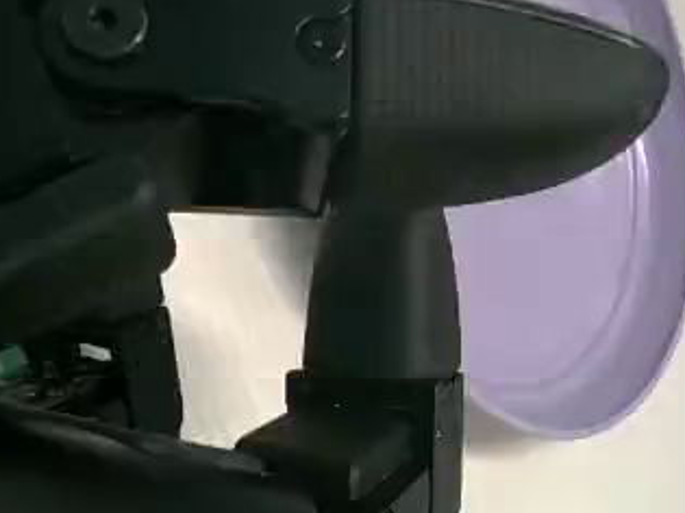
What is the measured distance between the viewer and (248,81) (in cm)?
7.1

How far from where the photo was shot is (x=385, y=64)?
0.074 m

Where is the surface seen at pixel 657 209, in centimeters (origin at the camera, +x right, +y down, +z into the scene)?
(12.5, -1.8, 34.2)

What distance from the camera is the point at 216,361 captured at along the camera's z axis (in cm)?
19.7

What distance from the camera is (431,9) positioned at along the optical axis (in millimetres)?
77

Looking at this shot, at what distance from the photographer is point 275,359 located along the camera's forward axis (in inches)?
8.21

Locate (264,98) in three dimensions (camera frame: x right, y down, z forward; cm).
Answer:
(-0.6, -1.3, 7.1)

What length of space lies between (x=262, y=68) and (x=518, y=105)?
0.024m

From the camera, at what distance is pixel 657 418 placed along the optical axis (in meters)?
0.349

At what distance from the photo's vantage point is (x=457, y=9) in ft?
0.256

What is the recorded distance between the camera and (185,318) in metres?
0.193

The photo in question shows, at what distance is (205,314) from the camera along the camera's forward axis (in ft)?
0.648

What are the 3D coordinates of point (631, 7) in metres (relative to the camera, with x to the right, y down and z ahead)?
(0.108, -0.093, 0.327)
